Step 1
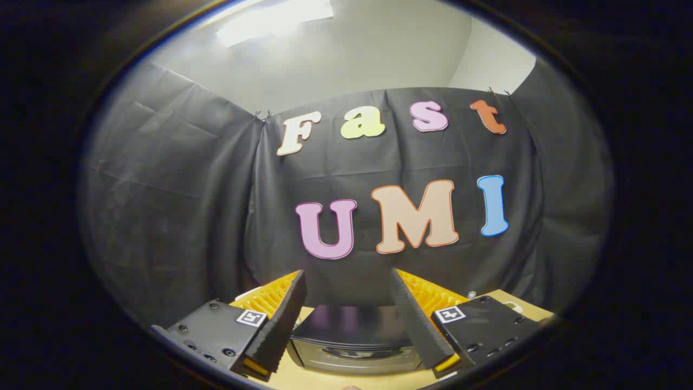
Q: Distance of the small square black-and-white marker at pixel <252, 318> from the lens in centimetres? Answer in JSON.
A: {"result_cm": 5.8}
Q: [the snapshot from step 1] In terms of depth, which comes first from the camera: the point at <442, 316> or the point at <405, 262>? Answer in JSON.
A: {"result": "point at <442, 316>"}
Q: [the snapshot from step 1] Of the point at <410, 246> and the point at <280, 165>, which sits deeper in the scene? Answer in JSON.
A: {"result": "point at <280, 165>"}
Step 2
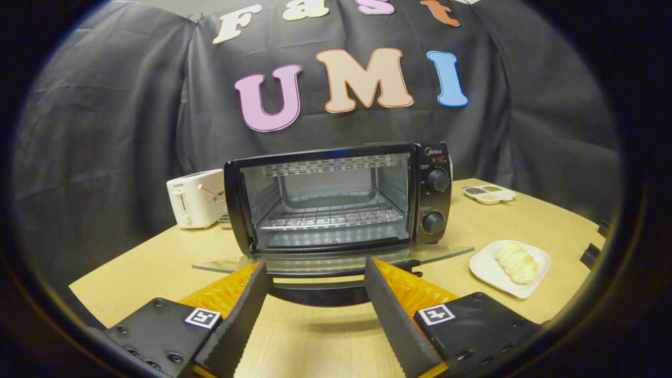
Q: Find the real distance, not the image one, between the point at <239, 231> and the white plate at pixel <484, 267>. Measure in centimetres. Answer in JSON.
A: {"result_cm": 39.5}
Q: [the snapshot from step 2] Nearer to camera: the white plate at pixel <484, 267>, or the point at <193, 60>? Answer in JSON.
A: {"result": "white plate at pixel <484, 267>"}
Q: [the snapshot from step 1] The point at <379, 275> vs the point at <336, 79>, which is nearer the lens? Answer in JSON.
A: {"result": "point at <379, 275>"}
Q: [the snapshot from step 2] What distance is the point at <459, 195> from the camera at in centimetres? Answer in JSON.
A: {"result_cm": 63.3}
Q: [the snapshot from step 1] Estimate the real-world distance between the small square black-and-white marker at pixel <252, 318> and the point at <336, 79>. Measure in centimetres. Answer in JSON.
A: {"result_cm": 151.4}
